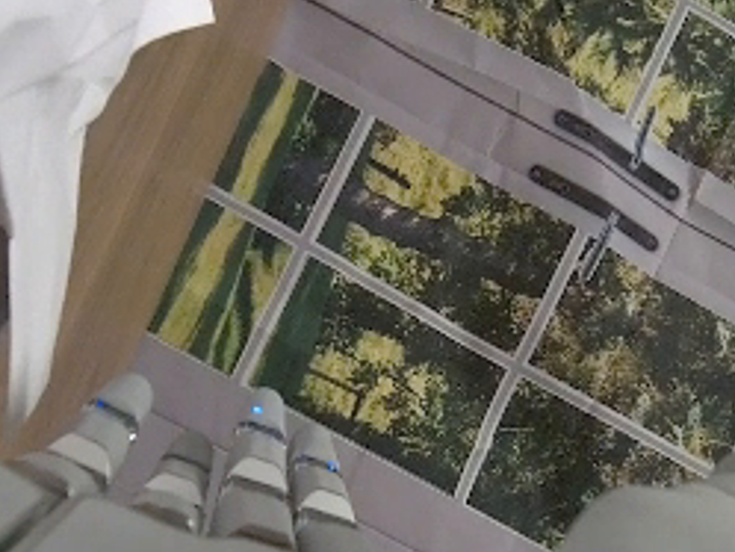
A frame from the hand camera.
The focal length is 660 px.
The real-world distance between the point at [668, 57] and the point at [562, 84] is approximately 0.10 m.
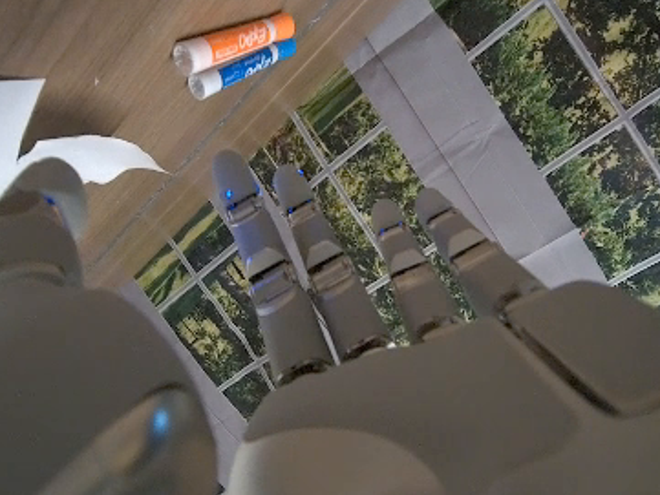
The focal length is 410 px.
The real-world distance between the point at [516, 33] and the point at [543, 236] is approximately 0.29 m.
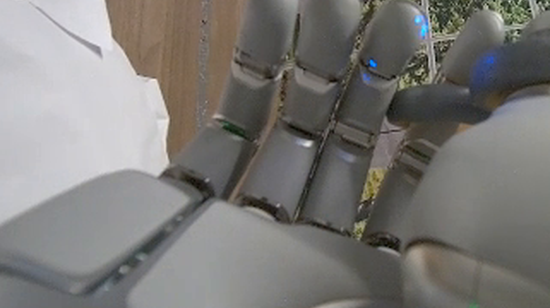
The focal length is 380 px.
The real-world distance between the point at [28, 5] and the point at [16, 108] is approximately 0.06 m.
